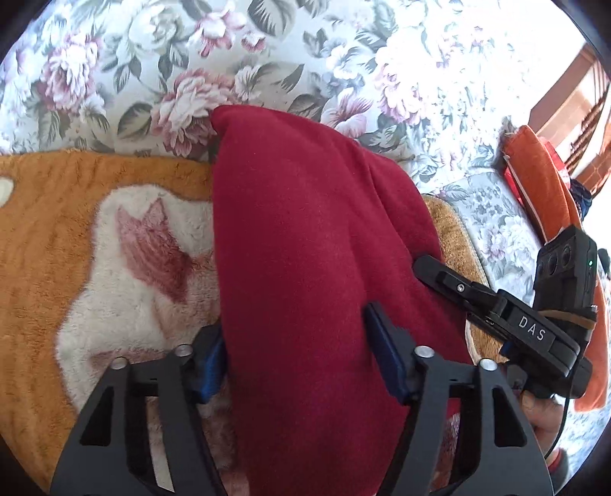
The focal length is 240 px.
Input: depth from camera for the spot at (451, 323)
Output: approximately 13.4 centimeters
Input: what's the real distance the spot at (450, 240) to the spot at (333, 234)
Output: approximately 26.7 centimeters
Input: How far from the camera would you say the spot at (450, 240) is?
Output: approximately 29.5 centimeters
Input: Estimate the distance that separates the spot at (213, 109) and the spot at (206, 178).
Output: approximately 6.7 centimeters
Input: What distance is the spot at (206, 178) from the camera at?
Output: approximately 20.0 centimeters
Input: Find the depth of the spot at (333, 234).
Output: approximately 11.9 centimeters
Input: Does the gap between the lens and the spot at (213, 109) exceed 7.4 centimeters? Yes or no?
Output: yes
